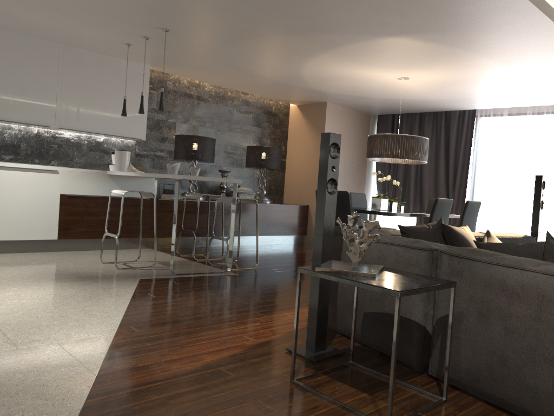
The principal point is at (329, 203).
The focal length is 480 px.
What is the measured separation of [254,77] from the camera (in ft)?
22.3

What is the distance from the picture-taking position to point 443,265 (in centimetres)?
243

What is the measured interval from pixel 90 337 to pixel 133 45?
13.2ft

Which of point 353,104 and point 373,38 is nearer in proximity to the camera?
point 373,38

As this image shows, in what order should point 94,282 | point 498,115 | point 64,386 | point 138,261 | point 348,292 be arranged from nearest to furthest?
point 64,386 < point 348,292 < point 94,282 < point 138,261 < point 498,115

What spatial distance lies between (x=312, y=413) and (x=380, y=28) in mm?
3567

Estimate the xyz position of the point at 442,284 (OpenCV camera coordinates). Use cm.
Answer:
(50, 36, 212)

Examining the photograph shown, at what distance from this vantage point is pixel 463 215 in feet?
18.9

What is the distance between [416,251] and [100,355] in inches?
68.9

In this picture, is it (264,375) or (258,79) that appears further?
(258,79)

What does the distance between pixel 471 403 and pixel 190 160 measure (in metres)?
6.17

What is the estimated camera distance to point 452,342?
232 centimetres

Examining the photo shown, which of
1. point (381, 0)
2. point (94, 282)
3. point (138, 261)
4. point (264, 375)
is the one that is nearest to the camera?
point (264, 375)

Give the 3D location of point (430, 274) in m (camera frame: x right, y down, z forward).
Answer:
(0.53, 0.38, 2.52)

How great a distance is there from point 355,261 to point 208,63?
4.74 m

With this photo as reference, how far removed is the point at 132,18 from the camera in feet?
15.4

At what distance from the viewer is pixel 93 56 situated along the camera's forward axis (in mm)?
6053

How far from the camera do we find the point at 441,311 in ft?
7.90

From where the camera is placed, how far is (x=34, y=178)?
537 cm

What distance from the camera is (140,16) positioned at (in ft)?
15.1

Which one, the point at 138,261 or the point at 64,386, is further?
the point at 138,261

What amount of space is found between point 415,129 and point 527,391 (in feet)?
23.7

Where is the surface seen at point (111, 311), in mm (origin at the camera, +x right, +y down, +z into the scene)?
(-1511, 748, 3302)
